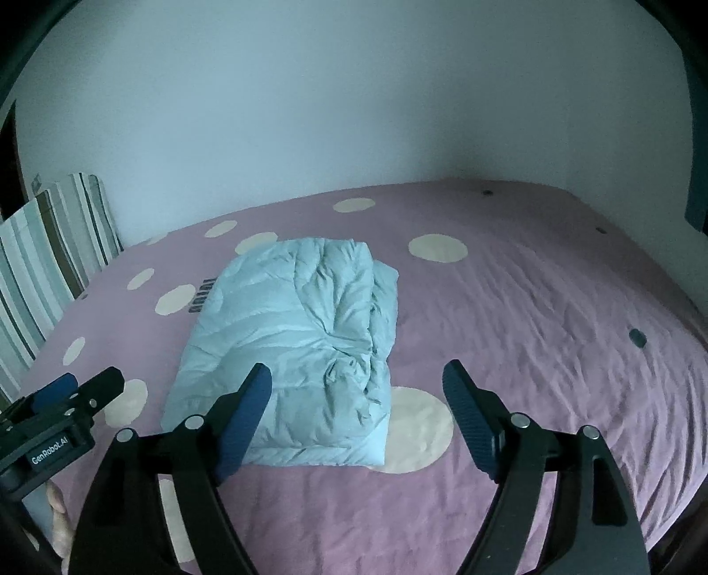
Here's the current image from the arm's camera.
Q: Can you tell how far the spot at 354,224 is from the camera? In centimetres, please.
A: 54.4cm.
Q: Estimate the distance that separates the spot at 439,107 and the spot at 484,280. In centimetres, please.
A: 68.0cm.
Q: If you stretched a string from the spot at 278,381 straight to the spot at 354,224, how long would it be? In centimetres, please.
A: 40.5cm.
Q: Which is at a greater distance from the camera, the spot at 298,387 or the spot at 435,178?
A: The spot at 435,178.
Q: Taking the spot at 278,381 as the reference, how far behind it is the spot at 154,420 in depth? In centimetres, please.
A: 3.7cm.
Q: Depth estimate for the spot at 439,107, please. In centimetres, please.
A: 69.5cm.
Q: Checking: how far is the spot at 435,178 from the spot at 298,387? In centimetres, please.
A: 74.3cm.
